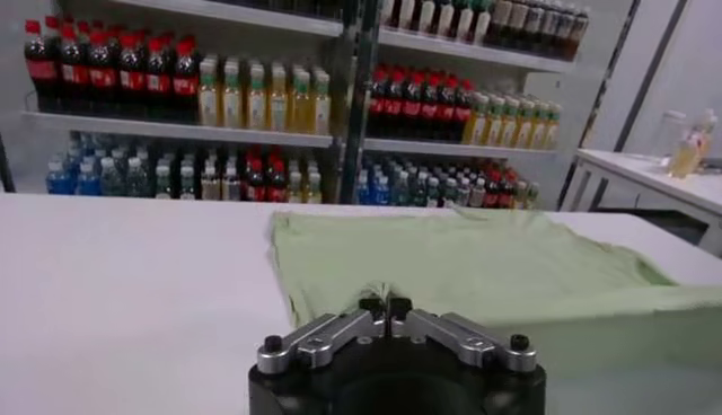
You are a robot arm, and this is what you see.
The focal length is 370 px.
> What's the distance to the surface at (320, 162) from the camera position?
around 1.424 m
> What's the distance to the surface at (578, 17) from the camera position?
around 1.389 m
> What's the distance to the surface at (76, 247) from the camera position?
around 0.422 m
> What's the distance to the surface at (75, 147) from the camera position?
around 1.245 m
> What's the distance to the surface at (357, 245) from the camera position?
around 0.518 m
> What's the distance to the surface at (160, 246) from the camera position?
around 0.450 m
